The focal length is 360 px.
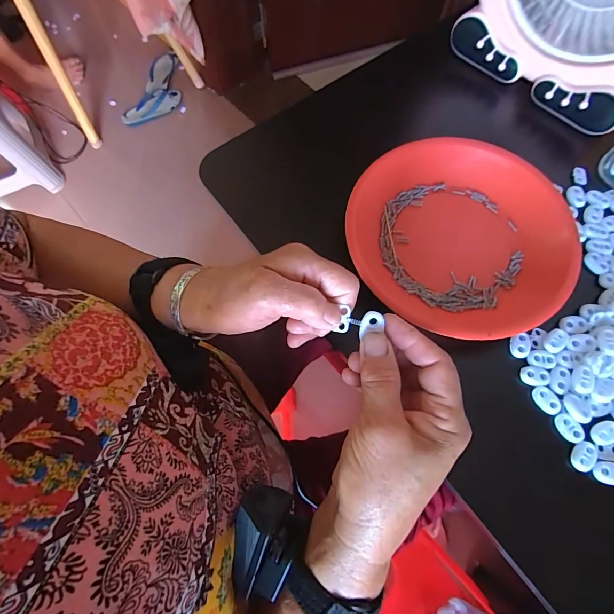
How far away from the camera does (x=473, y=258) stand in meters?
0.33

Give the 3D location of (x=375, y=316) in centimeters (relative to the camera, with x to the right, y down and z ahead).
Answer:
(4.4, 0.6, 23.1)

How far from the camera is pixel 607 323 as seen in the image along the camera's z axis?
29.9 cm

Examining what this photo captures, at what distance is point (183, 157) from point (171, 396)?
4.633ft

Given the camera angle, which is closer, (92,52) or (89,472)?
(89,472)

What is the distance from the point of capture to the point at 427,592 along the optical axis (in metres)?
0.48

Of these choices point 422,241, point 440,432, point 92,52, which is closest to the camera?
point 440,432

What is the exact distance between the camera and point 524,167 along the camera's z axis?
0.34m

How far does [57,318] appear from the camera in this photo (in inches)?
7.99

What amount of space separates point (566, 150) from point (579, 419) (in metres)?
0.29

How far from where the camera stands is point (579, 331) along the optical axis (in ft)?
0.99

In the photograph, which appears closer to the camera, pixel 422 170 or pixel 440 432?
pixel 440 432

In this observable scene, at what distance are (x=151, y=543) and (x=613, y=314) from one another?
366 millimetres

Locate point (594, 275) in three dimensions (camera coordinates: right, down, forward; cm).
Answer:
(25.8, -2.9, 32.4)

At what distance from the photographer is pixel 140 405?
0.707 feet

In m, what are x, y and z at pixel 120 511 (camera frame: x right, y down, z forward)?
(-0.091, 0.100, 0.176)

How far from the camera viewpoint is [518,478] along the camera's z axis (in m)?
0.56

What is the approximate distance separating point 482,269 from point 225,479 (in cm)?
27.5

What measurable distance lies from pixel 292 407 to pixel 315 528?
763 mm

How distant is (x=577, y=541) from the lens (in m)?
0.49

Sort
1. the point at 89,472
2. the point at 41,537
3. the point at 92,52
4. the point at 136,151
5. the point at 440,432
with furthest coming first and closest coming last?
the point at 92,52
the point at 136,151
the point at 440,432
the point at 89,472
the point at 41,537

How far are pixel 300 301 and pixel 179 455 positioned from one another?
0.12m

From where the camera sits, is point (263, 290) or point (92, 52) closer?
point (263, 290)
